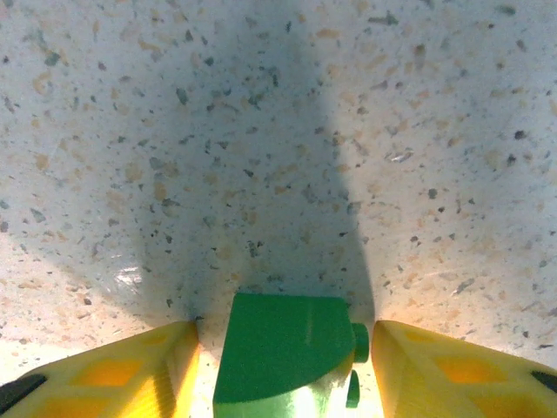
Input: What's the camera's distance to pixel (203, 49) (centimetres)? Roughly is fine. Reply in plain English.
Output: From the viewpoint of this photo, pixel (203, 49) is 7 centimeters away.
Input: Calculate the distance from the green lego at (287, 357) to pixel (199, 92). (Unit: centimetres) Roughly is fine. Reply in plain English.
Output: Pixel (199, 92) lies at a distance from the green lego at (287, 357) of about 6 centimeters.
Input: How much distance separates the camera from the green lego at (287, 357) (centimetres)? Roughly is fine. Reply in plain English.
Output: Relative to the camera, the green lego at (287, 357) sits at a depth of 7 centimeters.
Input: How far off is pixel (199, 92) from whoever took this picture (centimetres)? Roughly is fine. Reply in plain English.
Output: The distance between the lens and pixel (199, 92) is 7 centimeters.
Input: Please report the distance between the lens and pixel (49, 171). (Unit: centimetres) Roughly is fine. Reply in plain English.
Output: Seen from the camera, pixel (49, 171) lies at a depth of 8 centimeters.
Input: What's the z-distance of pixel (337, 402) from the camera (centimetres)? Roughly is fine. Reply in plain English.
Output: The depth of pixel (337, 402) is 7 centimeters.
